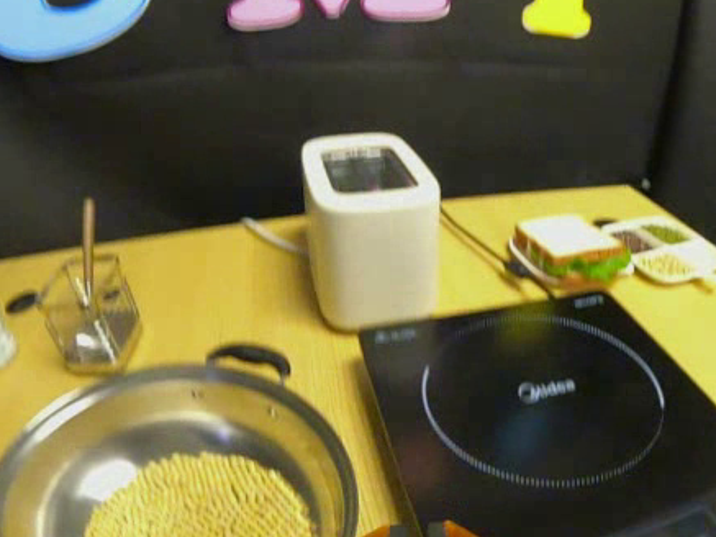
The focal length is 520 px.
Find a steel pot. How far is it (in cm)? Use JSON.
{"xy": [169, 506], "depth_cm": 33.6}
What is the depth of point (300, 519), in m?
0.34
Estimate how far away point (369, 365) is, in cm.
42.9
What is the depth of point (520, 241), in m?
0.66
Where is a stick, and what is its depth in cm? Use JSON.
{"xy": [89, 244], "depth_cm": 50.5}
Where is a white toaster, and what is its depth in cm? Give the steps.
Pixel: (372, 231)
Edge pixels: (306, 236), (440, 225)
Apparent span = √((440 - 306)² + (236 - 225)²) = 134 px
True span ≈ 12.9 cm
Depth = focal length × true span / apparent span = 520 × 12.9 / 134 = 50.1 cm
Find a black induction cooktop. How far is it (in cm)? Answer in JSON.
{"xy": [574, 428], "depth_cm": 36.3}
